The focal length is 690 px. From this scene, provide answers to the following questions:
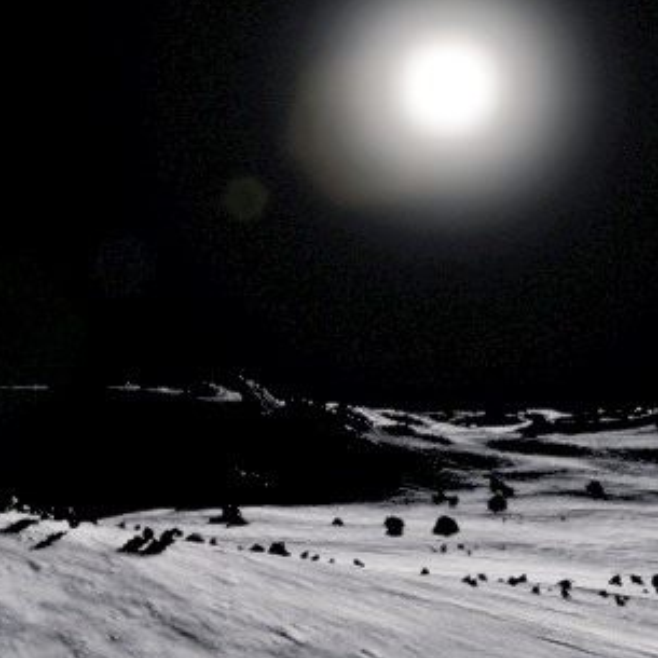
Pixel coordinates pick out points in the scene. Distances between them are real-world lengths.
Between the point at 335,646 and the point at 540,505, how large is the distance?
233 ft

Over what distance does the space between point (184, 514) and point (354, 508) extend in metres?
25.1

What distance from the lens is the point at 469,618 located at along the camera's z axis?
1910cm

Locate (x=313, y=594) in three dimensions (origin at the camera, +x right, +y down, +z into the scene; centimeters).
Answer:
(-68, 626, 1793)

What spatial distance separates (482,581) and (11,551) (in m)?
19.1

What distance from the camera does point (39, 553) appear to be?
1531cm

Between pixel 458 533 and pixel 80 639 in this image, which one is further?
pixel 458 533

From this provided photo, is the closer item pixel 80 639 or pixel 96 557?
pixel 80 639

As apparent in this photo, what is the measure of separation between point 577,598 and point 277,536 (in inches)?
1076

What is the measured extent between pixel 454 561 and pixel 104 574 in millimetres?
28065

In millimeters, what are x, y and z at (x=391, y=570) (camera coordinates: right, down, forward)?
(1830, 8952, 28829)

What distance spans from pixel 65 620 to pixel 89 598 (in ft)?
4.09

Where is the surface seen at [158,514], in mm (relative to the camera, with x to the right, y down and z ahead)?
(-17127, 17569, 67236)

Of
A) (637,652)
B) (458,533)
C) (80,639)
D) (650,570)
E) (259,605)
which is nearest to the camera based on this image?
(80,639)

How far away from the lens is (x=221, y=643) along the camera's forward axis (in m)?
12.8

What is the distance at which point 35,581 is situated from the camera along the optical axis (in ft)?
43.7

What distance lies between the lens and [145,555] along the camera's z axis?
58.1 feet

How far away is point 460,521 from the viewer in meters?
70.3

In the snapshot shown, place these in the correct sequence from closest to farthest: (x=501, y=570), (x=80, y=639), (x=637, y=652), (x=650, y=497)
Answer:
(x=80, y=639) → (x=637, y=652) → (x=501, y=570) → (x=650, y=497)

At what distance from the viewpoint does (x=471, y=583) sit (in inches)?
1027

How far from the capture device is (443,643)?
1605cm

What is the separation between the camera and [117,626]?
40.3 ft

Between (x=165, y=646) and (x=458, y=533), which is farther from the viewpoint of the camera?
(x=458, y=533)
